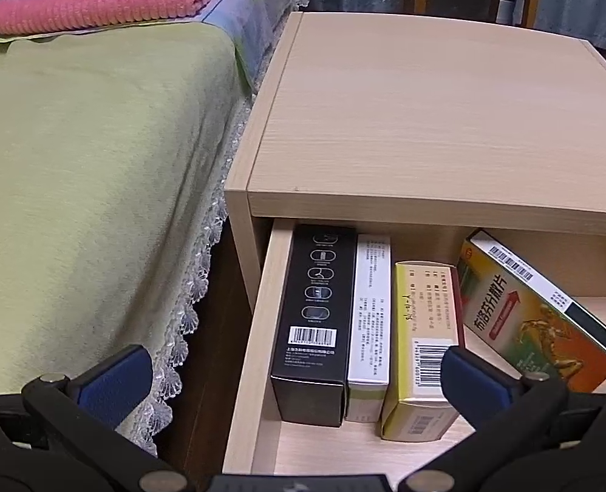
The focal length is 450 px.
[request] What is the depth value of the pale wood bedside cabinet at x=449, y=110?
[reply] From where the picture was taken, the pale wood bedside cabinet at x=449, y=110 is about 12.4 in away.
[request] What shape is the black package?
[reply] It is a long rectangular box.
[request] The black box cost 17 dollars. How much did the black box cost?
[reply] The black box cost 17 dollars.
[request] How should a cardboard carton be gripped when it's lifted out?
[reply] Gently, without crushing its sides.
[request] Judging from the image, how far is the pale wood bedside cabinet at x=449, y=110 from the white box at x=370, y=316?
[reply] The real-world distance between the pale wood bedside cabinet at x=449, y=110 and the white box at x=370, y=316 is approximately 6.6 in.
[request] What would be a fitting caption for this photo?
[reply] A gripper reaches toward an open bedside drawer holding several boxes.
